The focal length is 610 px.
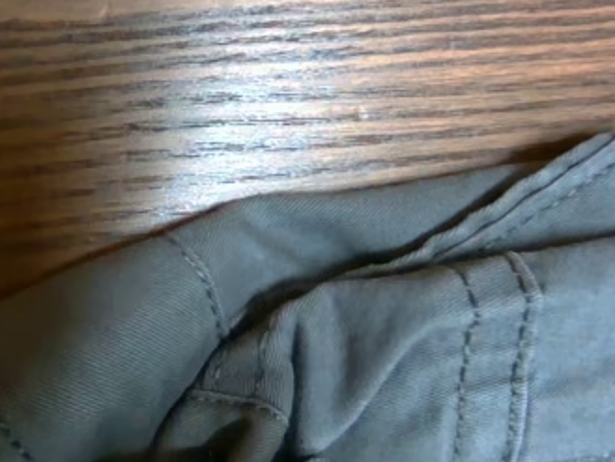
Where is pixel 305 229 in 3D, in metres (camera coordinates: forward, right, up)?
(0.102, -0.001, 0.000)

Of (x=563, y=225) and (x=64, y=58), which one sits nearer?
(x=64, y=58)

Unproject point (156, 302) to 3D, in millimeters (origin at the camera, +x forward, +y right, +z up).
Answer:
(91, -23, -11)

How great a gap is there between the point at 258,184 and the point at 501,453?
6.6 centimetres

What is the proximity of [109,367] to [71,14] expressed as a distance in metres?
0.052

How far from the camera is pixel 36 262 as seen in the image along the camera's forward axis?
0.291ft

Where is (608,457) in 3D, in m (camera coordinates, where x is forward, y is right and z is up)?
(0.121, 0.058, -0.044)

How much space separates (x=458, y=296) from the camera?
4.24 inches

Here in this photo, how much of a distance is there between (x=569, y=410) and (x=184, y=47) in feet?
0.309

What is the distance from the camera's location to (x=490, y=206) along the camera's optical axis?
0.111 metres

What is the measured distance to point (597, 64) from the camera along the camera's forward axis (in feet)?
0.384

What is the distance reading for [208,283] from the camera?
9.6 centimetres

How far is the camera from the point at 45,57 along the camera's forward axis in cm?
8.6

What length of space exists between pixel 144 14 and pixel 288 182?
0.111 feet

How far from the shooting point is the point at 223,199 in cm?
9.7

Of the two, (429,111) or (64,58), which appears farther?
(429,111)

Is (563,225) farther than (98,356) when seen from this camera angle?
Yes

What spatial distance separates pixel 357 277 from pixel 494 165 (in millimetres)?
32

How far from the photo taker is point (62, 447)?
84 millimetres

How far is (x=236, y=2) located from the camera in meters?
0.094

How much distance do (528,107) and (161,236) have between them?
0.069 meters
